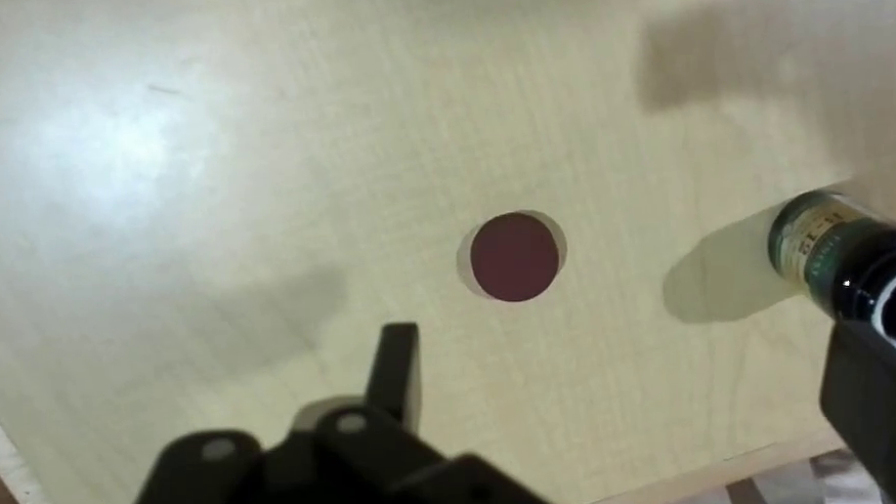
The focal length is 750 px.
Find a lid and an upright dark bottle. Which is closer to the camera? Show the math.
Lid: pixel (515, 257), depth: about 34.6 cm
Upright dark bottle: pixel (835, 246), depth: about 30.1 cm
Depths: 30.1 < 34.6
Closer: upright dark bottle
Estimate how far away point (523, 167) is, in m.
0.335
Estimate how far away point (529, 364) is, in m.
0.371
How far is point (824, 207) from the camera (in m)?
0.325
